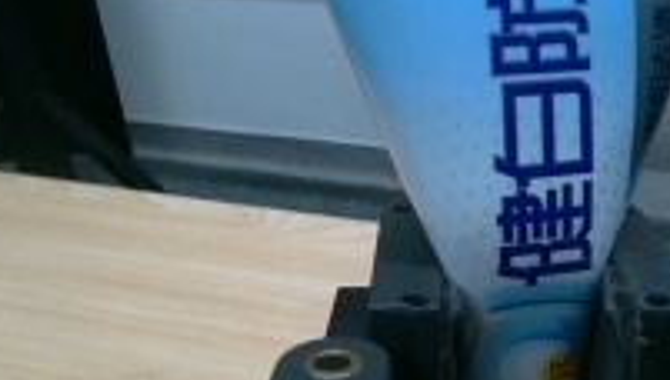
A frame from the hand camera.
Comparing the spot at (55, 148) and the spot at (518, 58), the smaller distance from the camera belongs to the spot at (518, 58).
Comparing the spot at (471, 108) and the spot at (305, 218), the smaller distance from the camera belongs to the spot at (471, 108).
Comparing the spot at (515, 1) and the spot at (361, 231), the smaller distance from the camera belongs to the spot at (515, 1).
